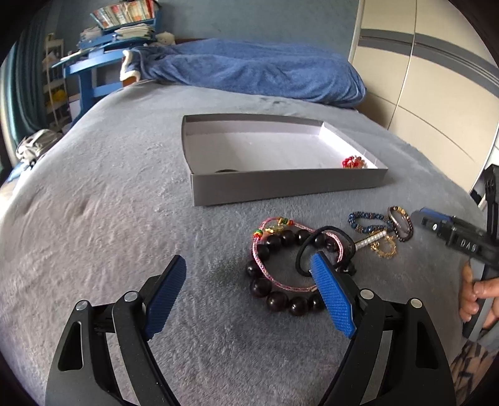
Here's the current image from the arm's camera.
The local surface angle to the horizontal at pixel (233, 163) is 1 deg.
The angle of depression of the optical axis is 41 deg.
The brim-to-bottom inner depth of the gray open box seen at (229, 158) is 1.4 in.
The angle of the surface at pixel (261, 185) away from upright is 4 deg.
